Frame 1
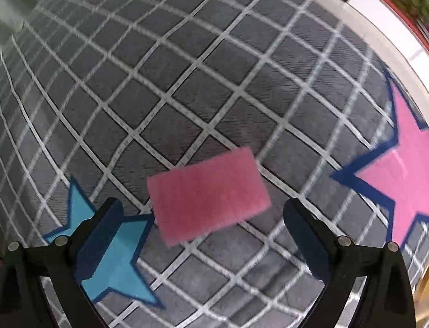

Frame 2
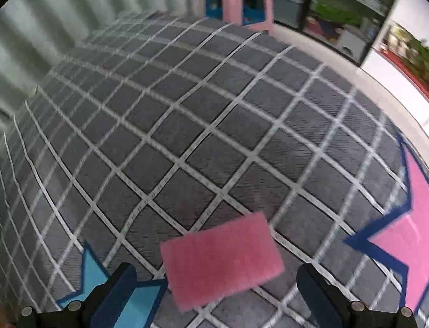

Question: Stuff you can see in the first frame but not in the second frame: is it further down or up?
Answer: down

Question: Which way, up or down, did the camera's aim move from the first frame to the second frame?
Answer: up

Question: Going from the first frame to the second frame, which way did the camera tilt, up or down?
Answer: up

